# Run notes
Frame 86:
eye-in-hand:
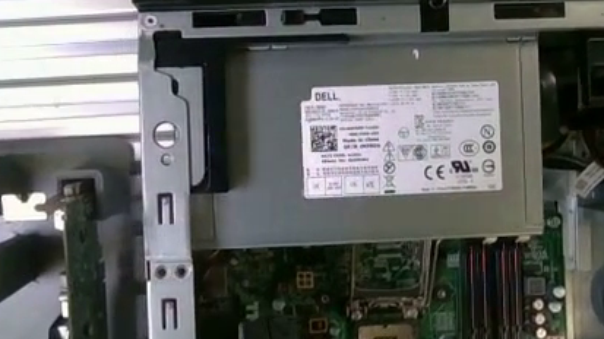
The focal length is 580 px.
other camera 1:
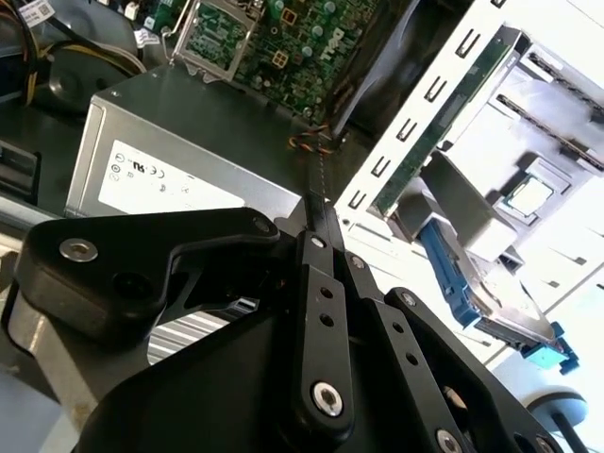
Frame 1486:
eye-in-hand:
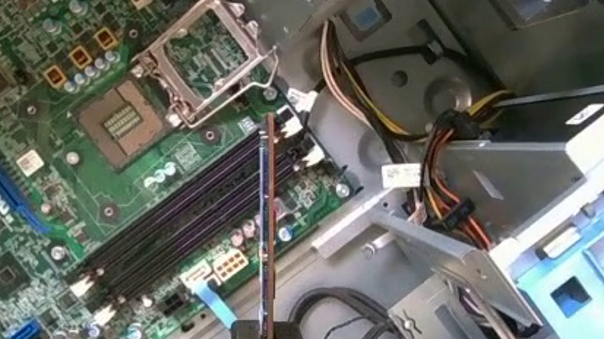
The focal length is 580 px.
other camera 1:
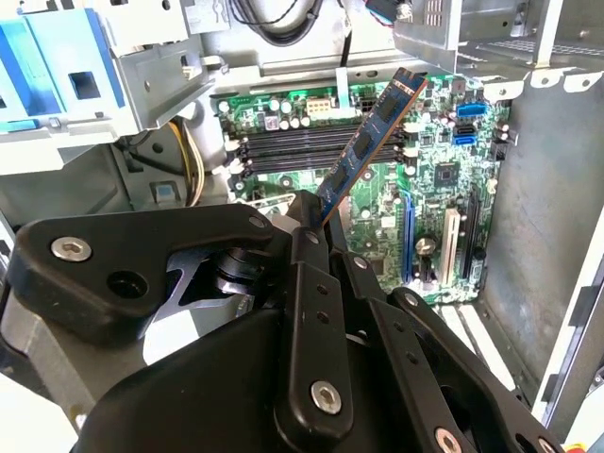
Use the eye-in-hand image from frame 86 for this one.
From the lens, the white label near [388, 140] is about 22 centimeters away.
